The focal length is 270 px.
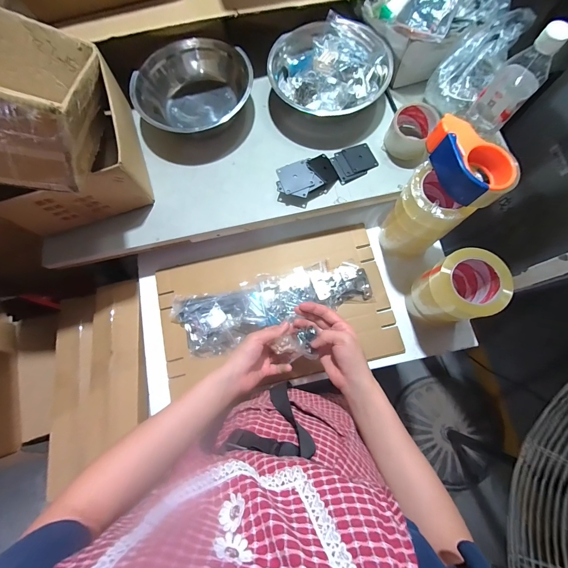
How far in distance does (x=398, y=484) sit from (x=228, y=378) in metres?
0.272

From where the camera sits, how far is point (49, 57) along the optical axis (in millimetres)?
518

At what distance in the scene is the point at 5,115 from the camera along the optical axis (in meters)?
0.317

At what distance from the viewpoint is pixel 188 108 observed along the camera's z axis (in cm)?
63.1

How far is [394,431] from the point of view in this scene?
390mm

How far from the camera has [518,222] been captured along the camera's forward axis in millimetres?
706

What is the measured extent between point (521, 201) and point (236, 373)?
82.8 centimetres

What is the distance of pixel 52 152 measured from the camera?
1.180ft

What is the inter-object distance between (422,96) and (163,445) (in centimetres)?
82.2

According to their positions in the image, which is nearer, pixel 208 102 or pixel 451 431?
pixel 208 102

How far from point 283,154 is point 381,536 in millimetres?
616

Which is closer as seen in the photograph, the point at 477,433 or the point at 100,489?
the point at 100,489

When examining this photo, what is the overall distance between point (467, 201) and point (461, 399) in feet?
3.544

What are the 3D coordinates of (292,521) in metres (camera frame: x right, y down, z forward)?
(0.007, 0.189, 0.218)

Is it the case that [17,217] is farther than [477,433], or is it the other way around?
[477,433]

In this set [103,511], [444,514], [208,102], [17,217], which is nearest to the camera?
[103,511]

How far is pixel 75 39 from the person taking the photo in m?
0.507

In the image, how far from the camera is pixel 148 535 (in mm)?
204

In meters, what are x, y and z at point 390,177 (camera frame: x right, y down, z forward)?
(0.225, -0.224, 0.577)

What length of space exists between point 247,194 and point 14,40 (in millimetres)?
472

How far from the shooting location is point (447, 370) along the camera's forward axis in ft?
3.970

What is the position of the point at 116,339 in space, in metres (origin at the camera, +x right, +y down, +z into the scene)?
(-0.369, 0.123, 0.606)

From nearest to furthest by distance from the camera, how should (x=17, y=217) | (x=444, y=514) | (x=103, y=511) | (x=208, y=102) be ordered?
(x=103, y=511), (x=444, y=514), (x=17, y=217), (x=208, y=102)
